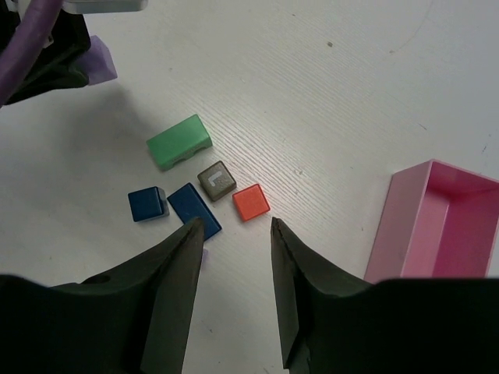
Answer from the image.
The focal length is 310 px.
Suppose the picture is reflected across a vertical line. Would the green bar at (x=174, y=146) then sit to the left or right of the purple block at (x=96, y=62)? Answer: left
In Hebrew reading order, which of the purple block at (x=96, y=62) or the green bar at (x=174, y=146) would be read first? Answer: the green bar
